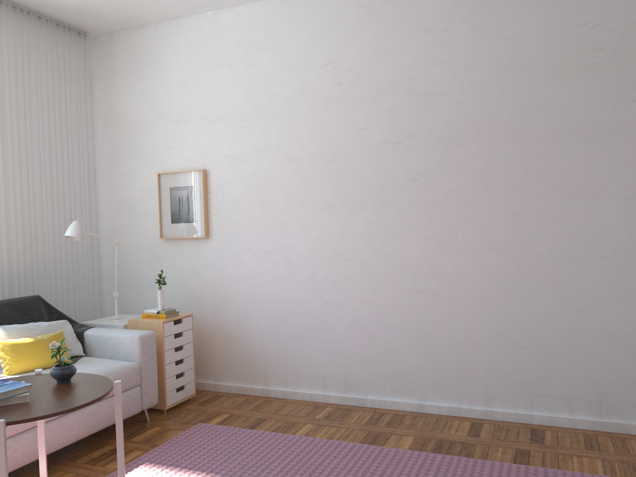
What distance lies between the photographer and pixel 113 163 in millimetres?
4593

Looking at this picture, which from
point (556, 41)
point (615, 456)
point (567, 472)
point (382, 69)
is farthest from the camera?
point (382, 69)

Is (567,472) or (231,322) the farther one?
(231,322)

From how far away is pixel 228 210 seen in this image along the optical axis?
4.19m

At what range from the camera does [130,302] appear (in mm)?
4594

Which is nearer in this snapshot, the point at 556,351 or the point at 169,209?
the point at 556,351

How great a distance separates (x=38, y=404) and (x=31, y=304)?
2.05 meters

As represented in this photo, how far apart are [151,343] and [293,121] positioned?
1.82m

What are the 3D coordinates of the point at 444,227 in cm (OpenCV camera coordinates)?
(82, -13, 356)

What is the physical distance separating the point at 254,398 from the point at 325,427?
0.82 m

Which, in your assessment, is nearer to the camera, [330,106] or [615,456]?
[615,456]

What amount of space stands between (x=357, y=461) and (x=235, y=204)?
2.09 m

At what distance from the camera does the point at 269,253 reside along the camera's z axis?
160 inches

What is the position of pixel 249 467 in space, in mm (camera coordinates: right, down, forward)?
(-357, 1143, 2862)

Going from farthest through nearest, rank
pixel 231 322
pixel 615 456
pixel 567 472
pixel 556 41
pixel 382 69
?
1. pixel 231 322
2. pixel 382 69
3. pixel 556 41
4. pixel 615 456
5. pixel 567 472

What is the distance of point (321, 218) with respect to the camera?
389 centimetres

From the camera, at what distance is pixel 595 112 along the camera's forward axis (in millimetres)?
3197

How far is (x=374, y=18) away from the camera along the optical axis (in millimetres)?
3680

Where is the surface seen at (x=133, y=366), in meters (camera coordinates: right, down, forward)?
(-1.16, 0.74, 3.44)

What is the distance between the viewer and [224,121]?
417 cm

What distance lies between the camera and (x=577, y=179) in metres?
3.25

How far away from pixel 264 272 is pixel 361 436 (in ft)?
4.61

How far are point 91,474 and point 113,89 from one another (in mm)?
3060
